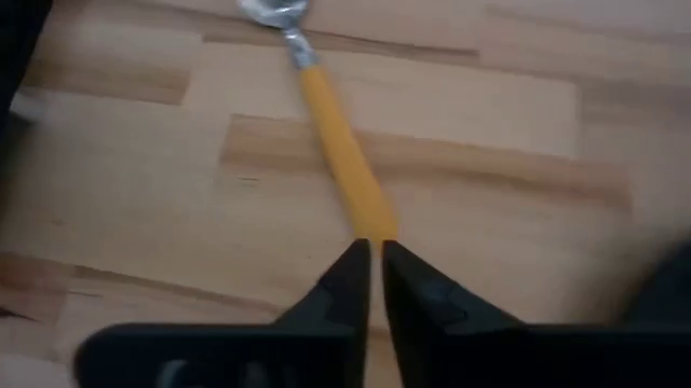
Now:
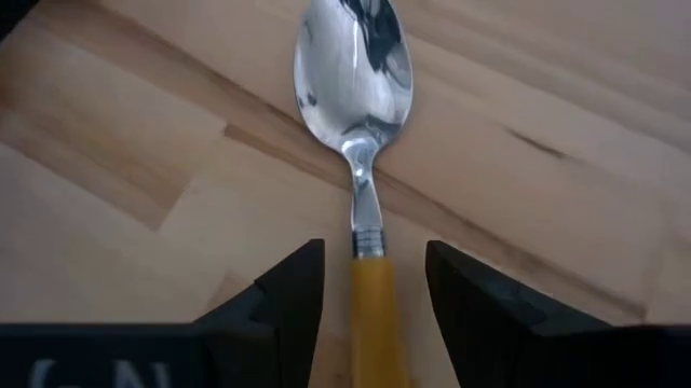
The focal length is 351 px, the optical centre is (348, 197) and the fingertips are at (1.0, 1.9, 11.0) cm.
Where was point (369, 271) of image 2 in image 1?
[313, 74]
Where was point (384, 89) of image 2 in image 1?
out of view
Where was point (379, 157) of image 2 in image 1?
[304, 21]
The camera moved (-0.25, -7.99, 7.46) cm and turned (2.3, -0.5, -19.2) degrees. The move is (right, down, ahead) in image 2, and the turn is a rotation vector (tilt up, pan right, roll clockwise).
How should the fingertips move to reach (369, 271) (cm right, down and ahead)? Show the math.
In image 1: (313, 74)
Lens distortion: small
Corrected for the turn = (313, 74) rotated by (-2.3, 0.5, 19.2) degrees = (356, 85)
Shift in y = 85 - 271 = -186 px
Pixels from centre = 85 - 197 = -112 px
Depth = (focal length · move down - pixels from centre · move ahead) / shift = (351 · (-7.99) - (-112) · 7.46) / (-186) = (-2804.49 - (-835.52)) / (-186) = -1968.97 / (-186) = 10.6 cm
Right of the camera = (x - centre x) · depth / focal length = (369 - 348) · 10.6 / 351 = 0.6 cm
Down from the camera = (y - centre y) · depth / focal length = (271 - 197) · 10.6 / 351 = 2.2 cm
From the fingertips = (right, down, depth) - fingertips = (0.6, 2.2, 10.6) - (1.0, 1.9, 11.0) = (-0.4, 0.3, -0.4) cm
Between the fingers? yes
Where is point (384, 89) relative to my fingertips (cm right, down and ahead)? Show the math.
In image 1: out of view, so can't triangulate
Estimated depth ≈ 12.4 cm
Right of the camera = (x - centre x) · depth / focal length = (384 - 348) · 12.4 / 351 = 1.3 cm
Down from the camera = (y - centre y) · depth / focal length = (89 - 197) · 12.4 / 351 = -3.8 cm
From the fingertips = (right, down, depth) - fingertips = (1.3, -3.8, 12.4) - (1.0, 1.9, 11.0) = (0.3, -5.7, 1.4) cm
Between the fingers? no
